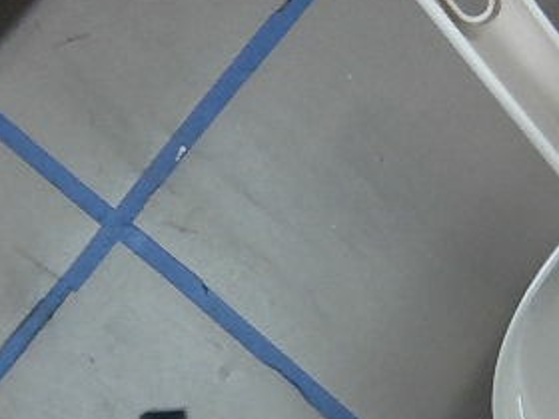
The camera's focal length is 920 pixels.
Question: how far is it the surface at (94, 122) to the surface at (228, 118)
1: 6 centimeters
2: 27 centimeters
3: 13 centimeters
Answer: 1

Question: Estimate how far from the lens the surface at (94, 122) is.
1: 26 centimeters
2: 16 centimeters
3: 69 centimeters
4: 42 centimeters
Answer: 4

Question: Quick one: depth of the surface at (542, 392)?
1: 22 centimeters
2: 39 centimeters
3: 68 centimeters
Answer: 2

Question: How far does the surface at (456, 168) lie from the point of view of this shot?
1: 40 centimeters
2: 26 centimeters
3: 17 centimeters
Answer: 1

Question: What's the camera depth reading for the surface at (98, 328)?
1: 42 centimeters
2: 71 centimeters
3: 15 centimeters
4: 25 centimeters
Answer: 1

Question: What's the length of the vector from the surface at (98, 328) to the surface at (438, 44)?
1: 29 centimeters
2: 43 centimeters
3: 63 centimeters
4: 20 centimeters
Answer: 4

